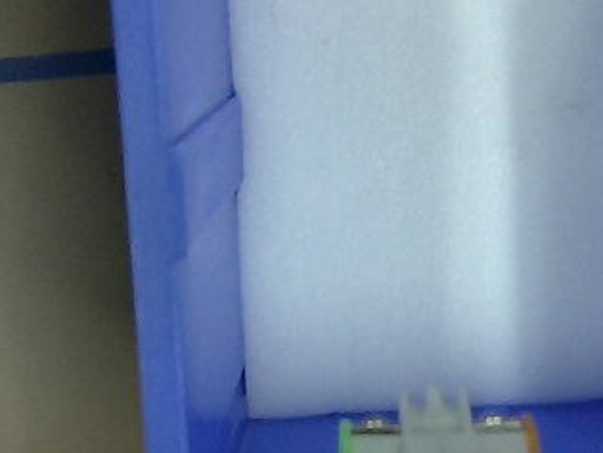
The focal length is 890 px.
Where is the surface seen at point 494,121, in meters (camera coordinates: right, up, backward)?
(0.078, 0.043, -0.353)

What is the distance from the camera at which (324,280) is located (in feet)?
1.22

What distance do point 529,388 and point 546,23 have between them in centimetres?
15.5

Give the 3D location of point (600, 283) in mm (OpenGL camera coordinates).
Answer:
(126, -24, -367)

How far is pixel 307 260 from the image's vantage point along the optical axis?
1.213 feet

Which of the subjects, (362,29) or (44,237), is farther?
(44,237)

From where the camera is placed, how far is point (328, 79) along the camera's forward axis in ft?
1.15

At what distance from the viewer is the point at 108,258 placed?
1.267 ft

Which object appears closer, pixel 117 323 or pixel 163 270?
pixel 163 270

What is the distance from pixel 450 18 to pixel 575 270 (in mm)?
118

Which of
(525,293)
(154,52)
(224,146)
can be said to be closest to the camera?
(154,52)

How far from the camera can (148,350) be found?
0.874ft

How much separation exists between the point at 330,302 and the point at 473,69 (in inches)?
4.47

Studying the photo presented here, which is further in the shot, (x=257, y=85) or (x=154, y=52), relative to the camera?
(x=257, y=85)

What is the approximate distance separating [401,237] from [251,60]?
9.5 centimetres

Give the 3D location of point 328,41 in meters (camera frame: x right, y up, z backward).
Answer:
(0.011, 0.073, -0.348)

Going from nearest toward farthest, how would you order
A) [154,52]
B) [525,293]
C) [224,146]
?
[154,52], [224,146], [525,293]

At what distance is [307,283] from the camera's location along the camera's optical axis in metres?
0.37

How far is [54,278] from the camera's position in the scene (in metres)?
0.39

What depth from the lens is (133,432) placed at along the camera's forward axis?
0.41m

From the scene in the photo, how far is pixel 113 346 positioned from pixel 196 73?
15.8 centimetres

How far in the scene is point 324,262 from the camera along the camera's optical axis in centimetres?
37.0

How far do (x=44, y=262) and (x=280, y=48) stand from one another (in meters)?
0.14
